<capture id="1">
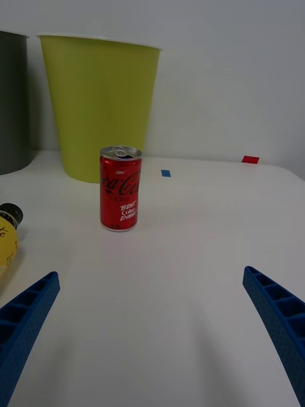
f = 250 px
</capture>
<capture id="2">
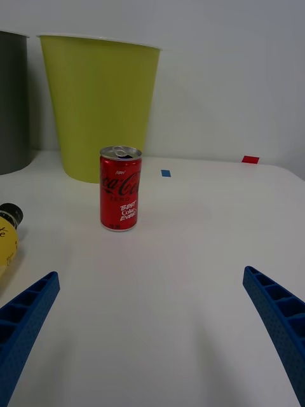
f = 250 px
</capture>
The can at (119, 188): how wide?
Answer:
~4.9 centimetres
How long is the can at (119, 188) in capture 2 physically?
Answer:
~11.1 centimetres
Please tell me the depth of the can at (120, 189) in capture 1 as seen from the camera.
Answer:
~30.4 centimetres
